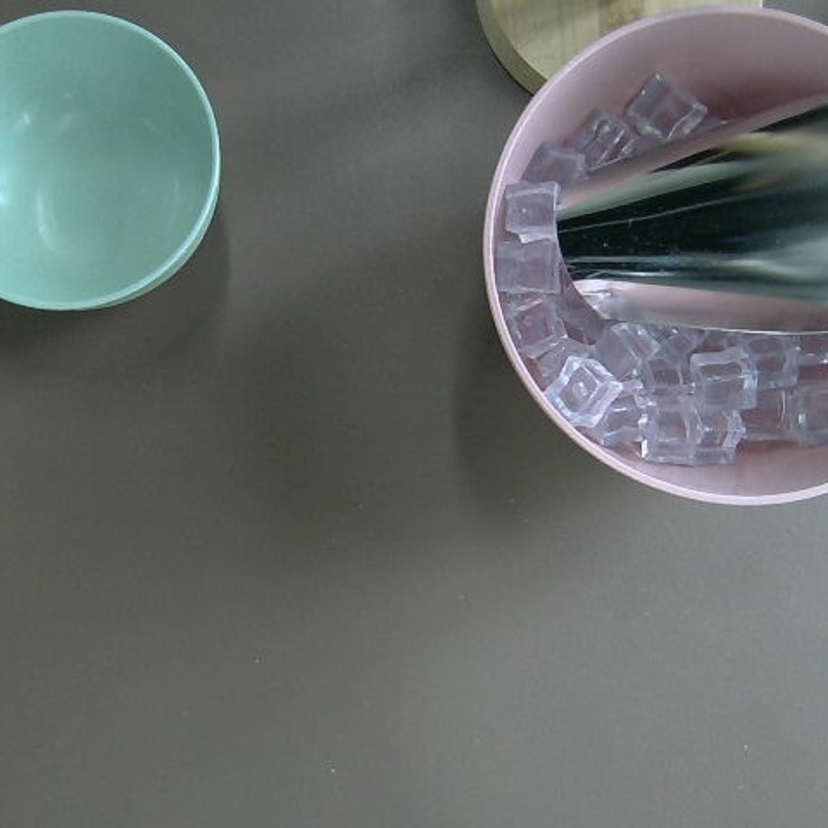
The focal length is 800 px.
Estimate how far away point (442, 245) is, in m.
0.405
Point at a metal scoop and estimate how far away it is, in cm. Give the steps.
Pixel: (801, 216)
Edges: (733, 124), (791, 330)
Size in pixels = sqrt((791 - 733)**2 + (330 - 124)**2) = 214 px
Real size ~ 8.5 cm
Depth = focal length * real size / size in pixels = 800 * 8.5 / 214 = 31.8 cm
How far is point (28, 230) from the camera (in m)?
0.386
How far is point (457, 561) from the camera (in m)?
0.392
